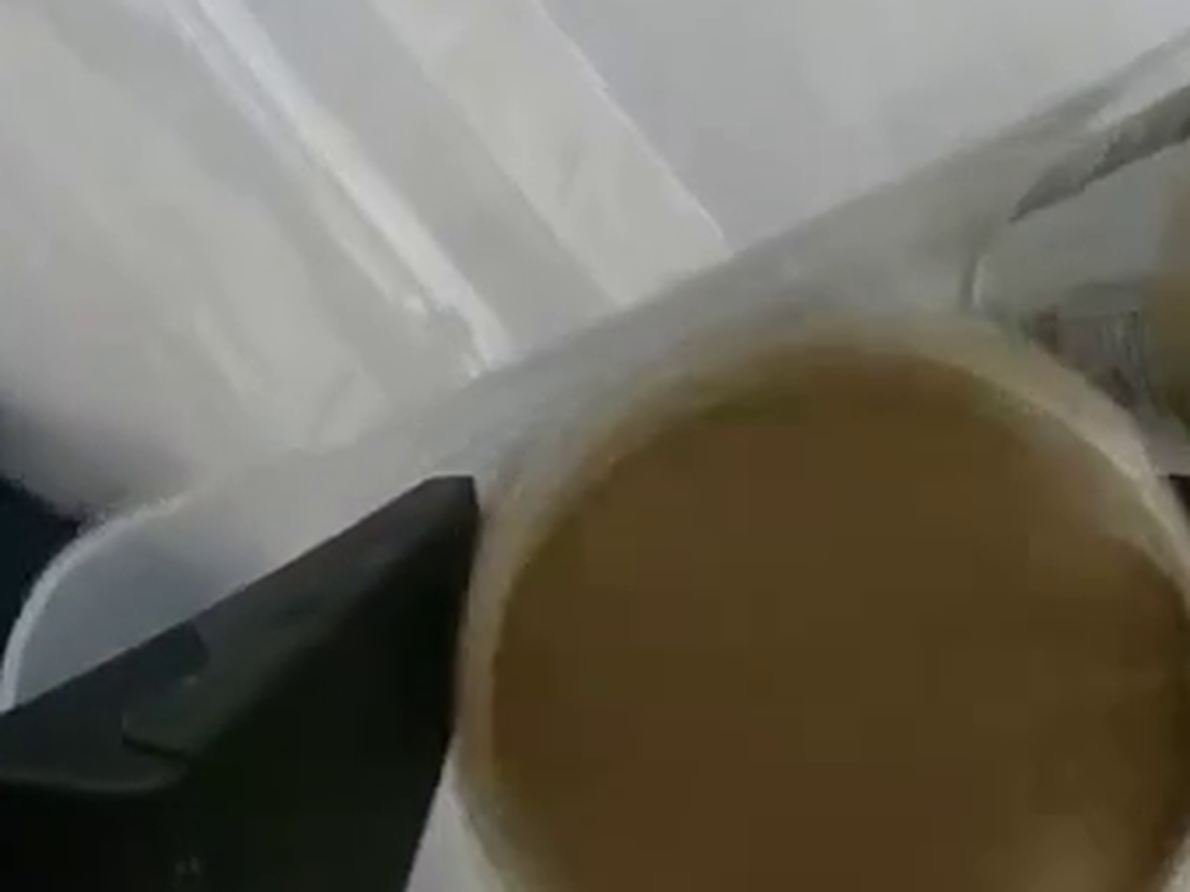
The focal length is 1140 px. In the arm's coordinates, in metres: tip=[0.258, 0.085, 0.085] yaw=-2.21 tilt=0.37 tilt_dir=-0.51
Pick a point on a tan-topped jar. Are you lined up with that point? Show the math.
Tan-topped jar: at (841, 641)
Spot straight below the gripper: (823, 520)
Error right in the image ≈ 0.001 m
Error up in the image ≈ -0.006 m
Image right, in the arm's axes = (cos(yaw), sin(yaw)) = (cos(-2.21), sin(-2.21)) = (-0.597, -0.803)
Image up, in the arm's axes = (-sin(yaw), cos(yaw)) = (0.803, -0.597)
Move = error right · image right + error up · image up = 0.001 · (-0.597, -0.803) + (-0.006) · (0.803, -0.597) = (-0.005, 0.003) m
New position = tip + move = (0.258, 0.085) + (-0.005, 0.003) = (0.253, 0.088) m
Length of the move = √((-0.005)² + 0.003²) = 0.006 m
Lined up (within 0.02 m)? 0.006 < 0.02, so yes
